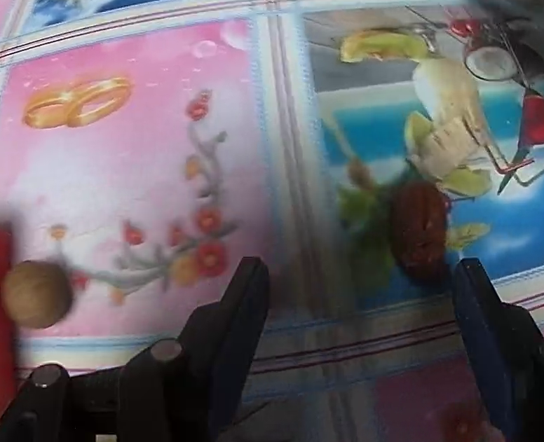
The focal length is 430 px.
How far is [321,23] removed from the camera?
0.560ft

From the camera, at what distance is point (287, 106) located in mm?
157

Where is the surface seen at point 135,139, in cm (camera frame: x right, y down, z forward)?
(-5.3, -2.9, 15.7)

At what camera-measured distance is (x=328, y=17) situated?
17.1 cm

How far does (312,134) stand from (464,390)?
0.101 m

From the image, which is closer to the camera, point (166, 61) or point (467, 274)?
point (467, 274)

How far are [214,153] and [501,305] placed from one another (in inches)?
4.16

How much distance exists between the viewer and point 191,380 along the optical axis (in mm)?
81

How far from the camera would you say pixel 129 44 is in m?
0.174

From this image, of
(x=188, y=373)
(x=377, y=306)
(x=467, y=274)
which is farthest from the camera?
(x=377, y=306)

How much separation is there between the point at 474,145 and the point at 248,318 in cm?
10.3

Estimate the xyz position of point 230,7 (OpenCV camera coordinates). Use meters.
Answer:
(-0.022, -0.094, 0.178)

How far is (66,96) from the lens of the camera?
0.167 meters

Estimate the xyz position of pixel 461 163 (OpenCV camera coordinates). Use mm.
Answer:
(67, -20, 143)

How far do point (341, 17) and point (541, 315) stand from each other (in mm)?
145

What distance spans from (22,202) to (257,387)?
111 mm

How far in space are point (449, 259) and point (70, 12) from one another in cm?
20.9

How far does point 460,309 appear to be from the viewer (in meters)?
0.106

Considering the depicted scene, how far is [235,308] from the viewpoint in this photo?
0.102m

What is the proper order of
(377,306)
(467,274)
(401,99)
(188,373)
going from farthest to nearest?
(401,99) > (377,306) > (467,274) > (188,373)

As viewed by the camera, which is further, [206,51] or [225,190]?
[206,51]

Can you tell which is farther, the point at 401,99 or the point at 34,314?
the point at 401,99

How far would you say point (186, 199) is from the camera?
14.7 cm
